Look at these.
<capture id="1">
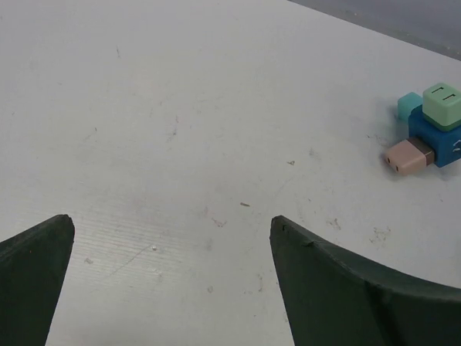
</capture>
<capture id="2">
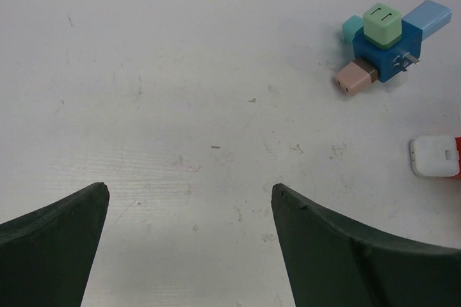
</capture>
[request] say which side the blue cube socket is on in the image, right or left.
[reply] right
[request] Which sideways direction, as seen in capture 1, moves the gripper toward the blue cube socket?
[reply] right
